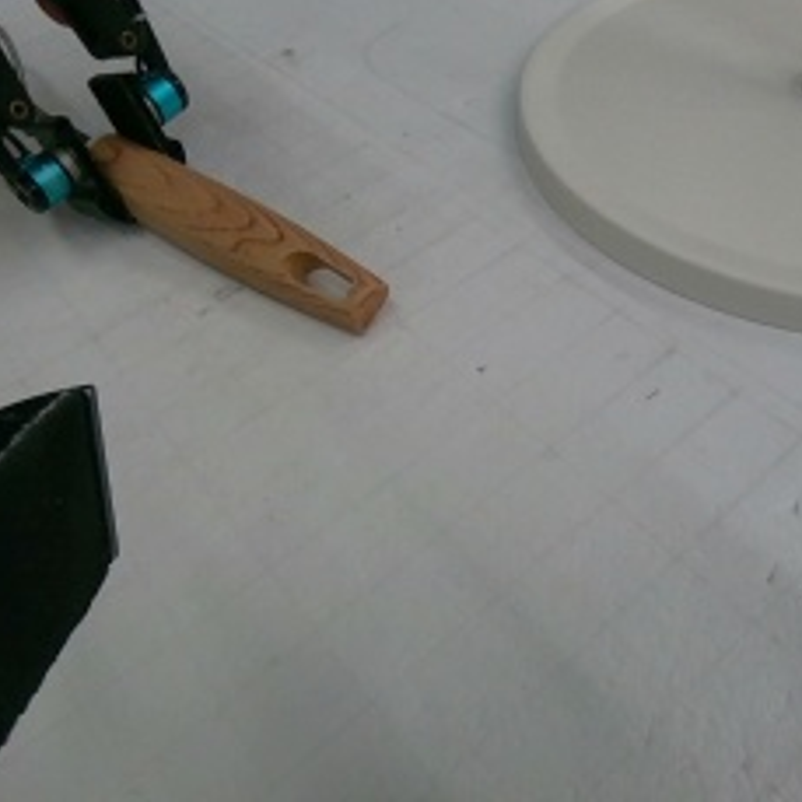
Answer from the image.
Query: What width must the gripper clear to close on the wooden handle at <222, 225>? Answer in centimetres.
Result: About 2.3 centimeters.
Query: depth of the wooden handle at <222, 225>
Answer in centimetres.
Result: About 22.7 centimeters.
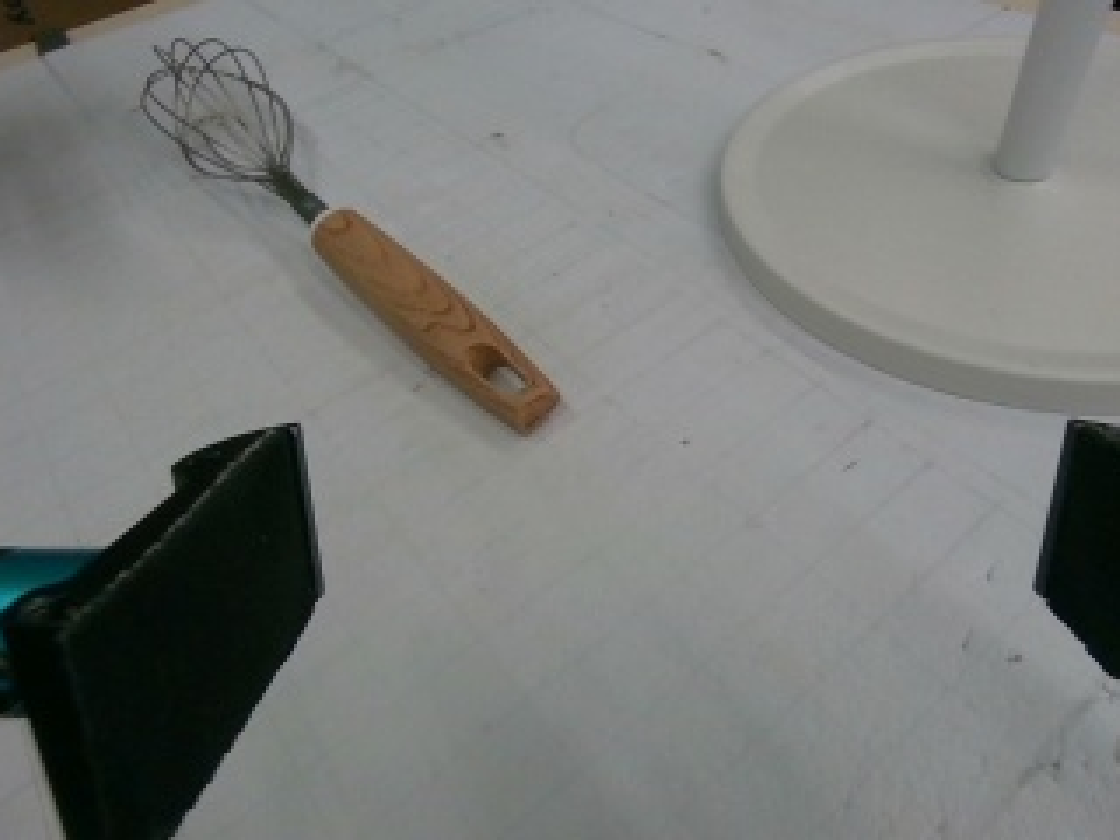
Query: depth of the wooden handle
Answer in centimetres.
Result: About 24.3 centimeters.
